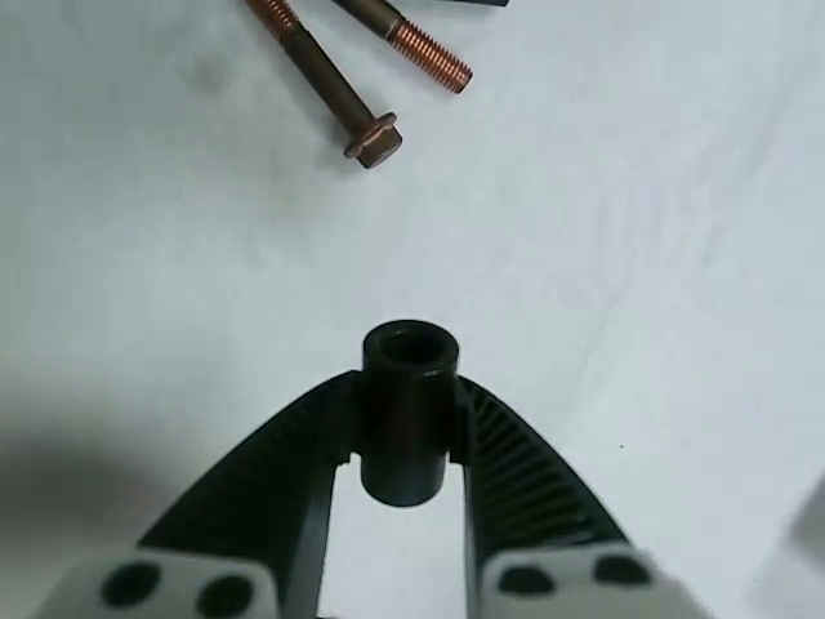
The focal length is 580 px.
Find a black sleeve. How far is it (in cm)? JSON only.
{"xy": [410, 401], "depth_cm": 12.0}
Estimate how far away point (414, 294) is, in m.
0.20
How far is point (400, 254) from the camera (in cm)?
20.1
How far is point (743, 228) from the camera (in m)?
0.21
